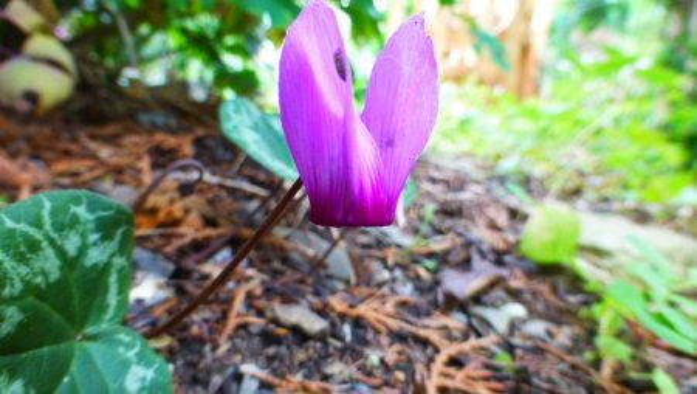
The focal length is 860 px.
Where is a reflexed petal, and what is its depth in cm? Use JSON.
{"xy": [403, 101], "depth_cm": 10.2}
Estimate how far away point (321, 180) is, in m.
0.100
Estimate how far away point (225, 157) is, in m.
0.200
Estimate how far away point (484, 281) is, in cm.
17.2
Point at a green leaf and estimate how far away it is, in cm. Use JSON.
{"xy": [257, 135], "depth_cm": 14.1}
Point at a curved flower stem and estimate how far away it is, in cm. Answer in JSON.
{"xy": [231, 264], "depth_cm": 11.2}
